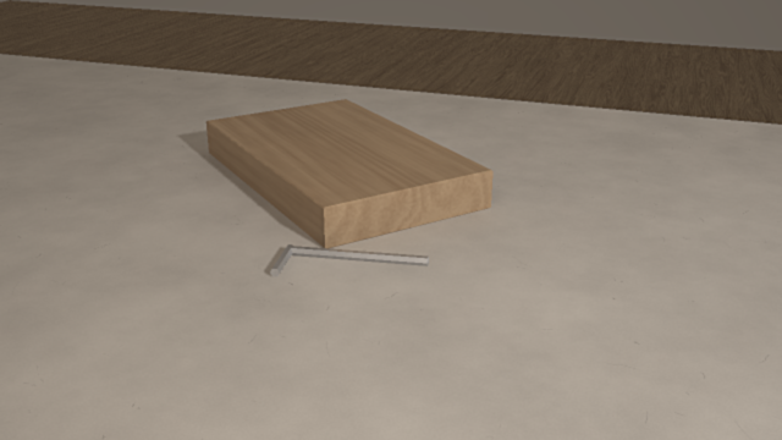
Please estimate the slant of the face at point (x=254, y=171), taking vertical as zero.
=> Around 0 degrees
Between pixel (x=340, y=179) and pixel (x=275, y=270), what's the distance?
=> Around 3.5 in
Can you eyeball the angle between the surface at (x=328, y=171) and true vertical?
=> Around 90 degrees
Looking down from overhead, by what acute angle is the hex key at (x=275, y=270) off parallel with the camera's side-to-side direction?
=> Around 10 degrees
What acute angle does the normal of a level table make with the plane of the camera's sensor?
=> Around 24 degrees
